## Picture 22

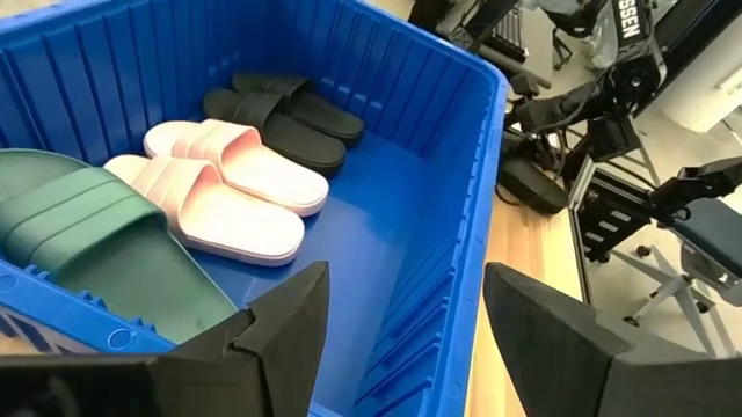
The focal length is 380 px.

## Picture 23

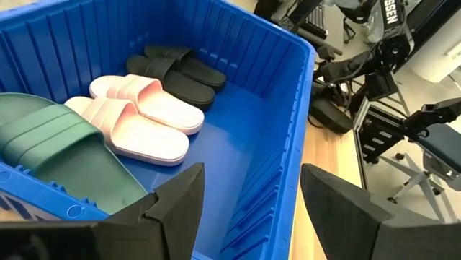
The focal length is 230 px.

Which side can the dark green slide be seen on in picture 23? left
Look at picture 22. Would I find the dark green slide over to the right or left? left
